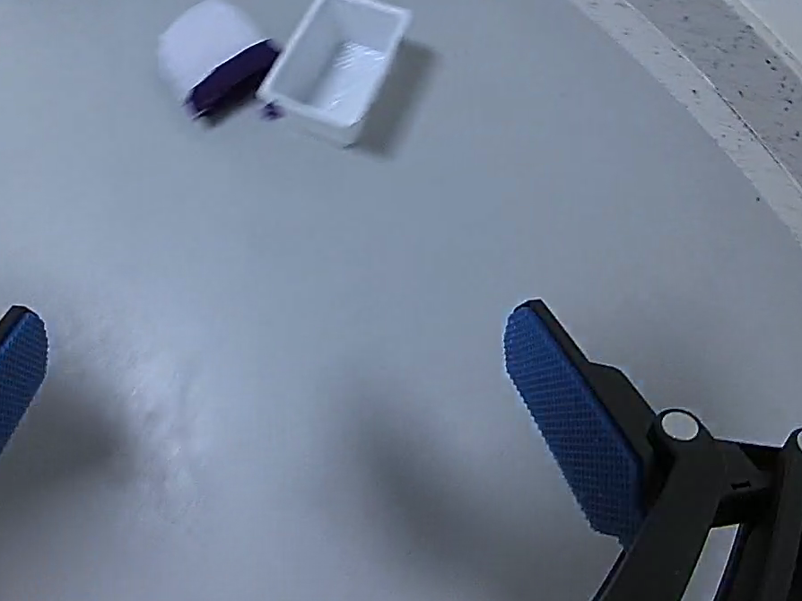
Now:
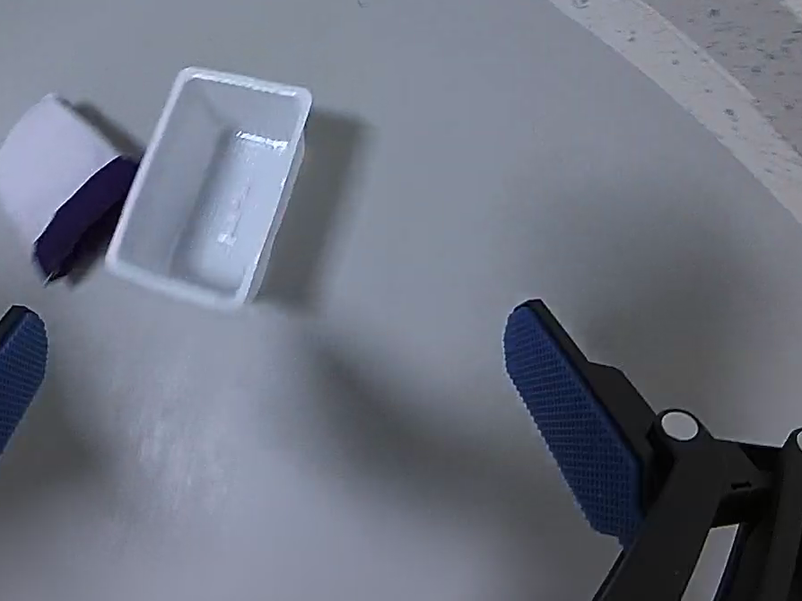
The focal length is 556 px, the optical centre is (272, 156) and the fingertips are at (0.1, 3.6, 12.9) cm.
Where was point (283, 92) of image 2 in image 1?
[392, 11]
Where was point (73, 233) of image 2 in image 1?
[222, 87]
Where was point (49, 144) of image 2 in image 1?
[213, 25]
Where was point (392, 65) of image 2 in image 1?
[458, 22]
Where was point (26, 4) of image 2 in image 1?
out of view
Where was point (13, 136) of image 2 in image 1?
[183, 19]
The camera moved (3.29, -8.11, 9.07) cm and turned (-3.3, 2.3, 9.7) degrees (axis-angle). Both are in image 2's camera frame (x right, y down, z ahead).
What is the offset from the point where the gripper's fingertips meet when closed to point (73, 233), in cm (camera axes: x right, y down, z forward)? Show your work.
Same point in image 1: (222, 87)
Lens distortion: small
Corrected for the turn = (222, 87) rotated by (3.3, -2.3, -9.7) degrees = (185, 65)
Disparity in y = 65 - 233 = -168 px
Pixels from centre = 65 - 156 = -91 px
Depth = (focal length * move down - pixels from centre * move ahead) / disparity = (556 * (-8.11) - (-91) * 9.07) / (-168) = (-4509.16 - (-825.37)) / (-168) = -3683.79 / (-168) = 21.9 cm
Right of the camera: about -8.3 cm
Down from the camera: about 3.2 cm
Offset = (right, down, depth) - fingertips = (-8.3, 3.2, 21.9) - (0.1, 3.6, 12.9) = (-8.4, -0.4, 9.0) cm
Between the fingers? no
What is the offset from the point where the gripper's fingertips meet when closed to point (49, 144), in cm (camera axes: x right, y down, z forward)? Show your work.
Same point in image 1: (213, 25)
Lens distortion: small
Corrected for the turn = (213, 25) rotated by (3.3, -2.3, -9.7) degrees = (165, 4)
Disparity in y = 4 - 144 = -140 px
Pixels from centre = 4 - 156 = -152 px
Depth = (focal length * move down - pixels from centre * move ahead) / disparity = (556 * (-8.11) - (-152) * 9.07) / (-140) = (-4509.16 - (-1378.64)) / (-140) = -3130.52 / (-140) = 22.4 cm
Right of the camera: about -9.5 cm
Down from the camera: about -0.5 cm
Offset = (right, down, depth) - fingertips = (-9.5, -0.5, 22.4) - (0.1, 3.6, 12.9) = (-9.6, -4.1, 9.5) cm
Between the fingers? no
